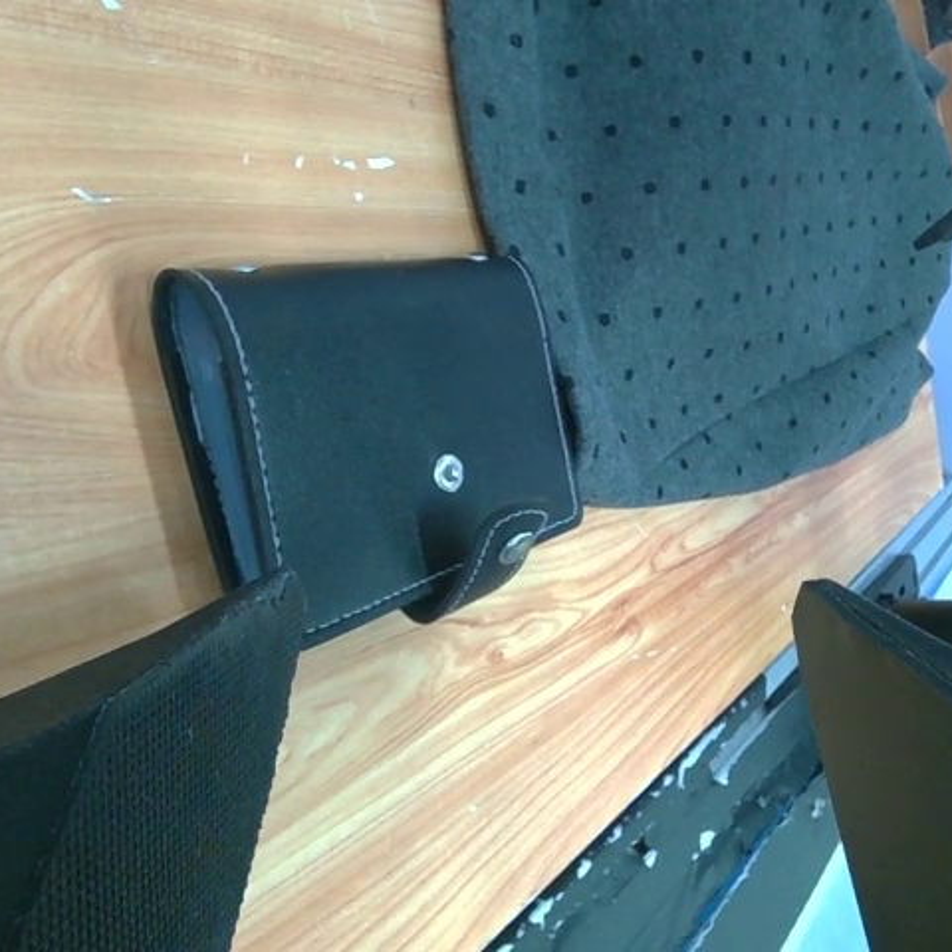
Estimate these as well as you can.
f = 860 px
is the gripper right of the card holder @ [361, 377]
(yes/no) yes
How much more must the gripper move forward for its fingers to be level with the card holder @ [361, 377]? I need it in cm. around 5.3 cm
